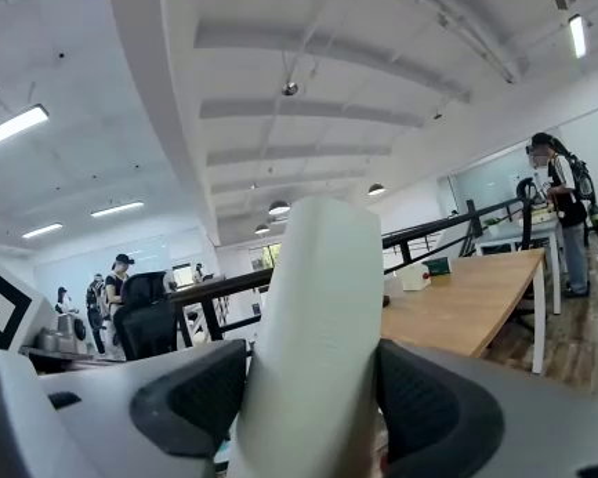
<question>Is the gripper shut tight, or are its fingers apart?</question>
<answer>Its fingers are apart, with a pale cylindrical object between them.</answer>
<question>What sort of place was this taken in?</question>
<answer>It was taken indoors, in a large white room with a high beamed ceiling, hanging lamps and work tables.</answer>
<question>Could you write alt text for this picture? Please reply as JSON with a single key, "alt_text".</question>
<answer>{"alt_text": "Wide-angle view past a pale cylindrical object between dark gripper pads, in a bright white room with a wooden-topped table and several people wearing caps and backpacks."}</answer>
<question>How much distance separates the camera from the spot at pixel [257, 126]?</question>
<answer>3.96 m</answer>
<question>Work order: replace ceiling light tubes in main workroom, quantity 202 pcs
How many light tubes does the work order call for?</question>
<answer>202 pcs</answer>
